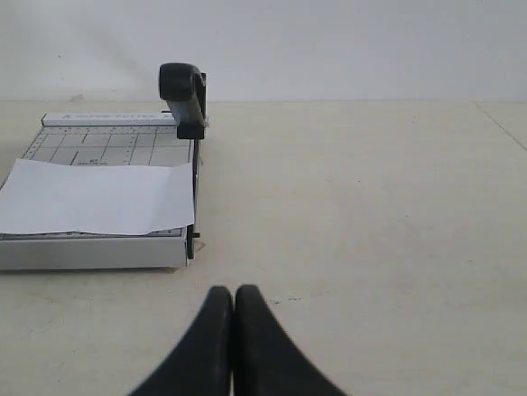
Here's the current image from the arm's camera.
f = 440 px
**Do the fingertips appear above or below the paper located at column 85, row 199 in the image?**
below

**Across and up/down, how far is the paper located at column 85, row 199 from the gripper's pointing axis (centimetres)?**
13.1 cm left and 6.7 cm down

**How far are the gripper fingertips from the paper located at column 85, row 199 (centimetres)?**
approx. 31.3 cm

